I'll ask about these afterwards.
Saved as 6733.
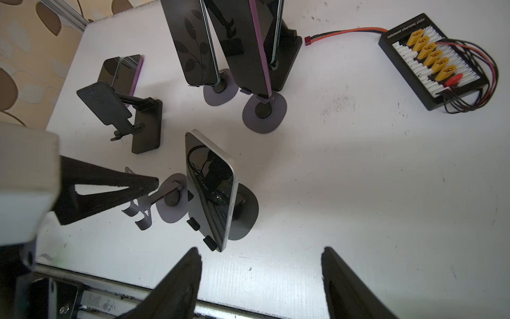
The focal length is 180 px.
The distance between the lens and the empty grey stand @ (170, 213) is 33.8 centimetres.
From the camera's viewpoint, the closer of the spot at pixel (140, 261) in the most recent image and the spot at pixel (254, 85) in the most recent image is the spot at pixel (254, 85) in the most recent image.
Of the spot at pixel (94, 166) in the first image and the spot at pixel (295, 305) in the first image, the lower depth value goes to the spot at pixel (94, 166) in the first image.
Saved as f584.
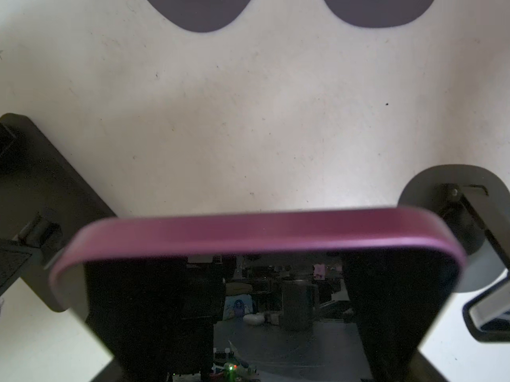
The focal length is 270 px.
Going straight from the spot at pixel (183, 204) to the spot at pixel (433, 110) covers 18.0 centimetres.
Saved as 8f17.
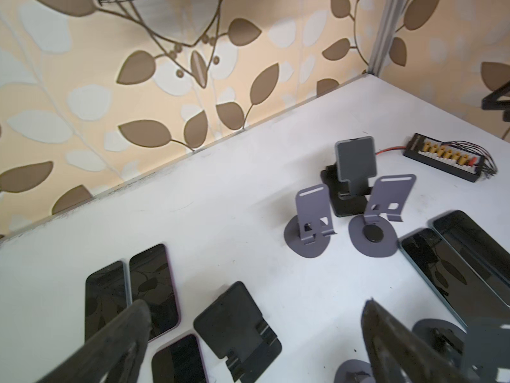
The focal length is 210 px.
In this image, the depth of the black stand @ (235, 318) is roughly 25.7 centimetres.
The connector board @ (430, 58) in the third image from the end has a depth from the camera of 25.6 centimetres.
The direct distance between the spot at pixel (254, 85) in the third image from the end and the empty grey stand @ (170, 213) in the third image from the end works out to 26.6 centimetres.
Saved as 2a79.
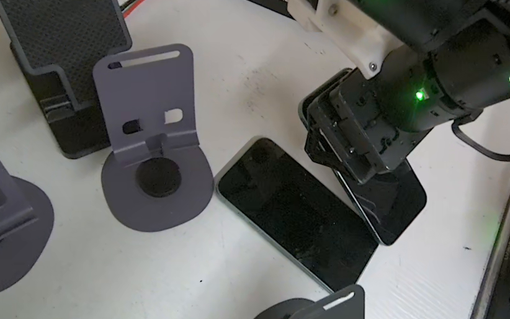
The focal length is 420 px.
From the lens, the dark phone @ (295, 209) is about 37.5 centimetres away.
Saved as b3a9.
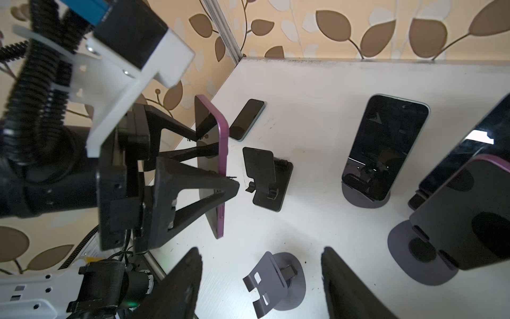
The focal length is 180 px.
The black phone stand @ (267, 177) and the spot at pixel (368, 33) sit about 46.3 centimetres from each other.
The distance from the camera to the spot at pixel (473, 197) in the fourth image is 41.7 centimetres.
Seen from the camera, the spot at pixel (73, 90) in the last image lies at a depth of 10.8 centimetres.
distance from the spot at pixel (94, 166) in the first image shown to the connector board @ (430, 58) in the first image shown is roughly 43.2 centimetres
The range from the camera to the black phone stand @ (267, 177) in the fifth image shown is 35.6 centimetres.
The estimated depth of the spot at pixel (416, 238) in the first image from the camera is 22.4 centimetres.
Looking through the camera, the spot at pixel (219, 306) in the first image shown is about 27.1 centimetres away.
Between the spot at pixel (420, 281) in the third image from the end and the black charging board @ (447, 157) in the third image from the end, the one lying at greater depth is the black charging board @ (447, 157) in the third image from the end.
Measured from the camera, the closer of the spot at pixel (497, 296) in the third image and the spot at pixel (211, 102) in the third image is the spot at pixel (497, 296) in the third image.
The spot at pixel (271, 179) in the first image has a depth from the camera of 29.9 centimetres.
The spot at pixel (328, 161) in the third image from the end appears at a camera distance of 51.1 centimetres.
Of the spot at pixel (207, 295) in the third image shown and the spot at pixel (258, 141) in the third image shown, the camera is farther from the spot at pixel (258, 141) in the third image shown.
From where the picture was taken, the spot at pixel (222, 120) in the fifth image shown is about 16.6 centimetres away.
